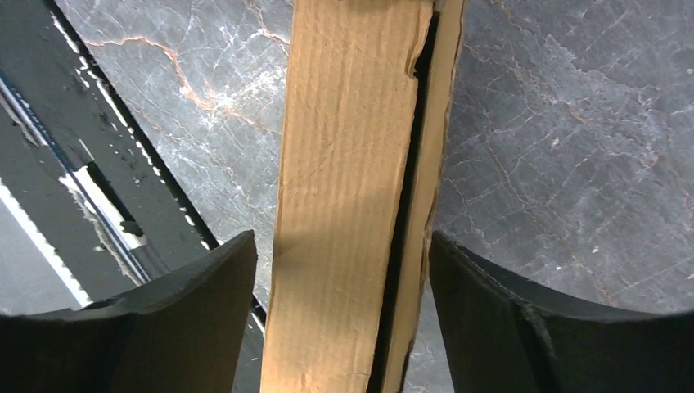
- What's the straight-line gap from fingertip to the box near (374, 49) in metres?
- approx. 0.074 m
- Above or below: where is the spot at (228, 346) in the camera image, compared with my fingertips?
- below
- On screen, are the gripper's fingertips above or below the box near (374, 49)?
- below
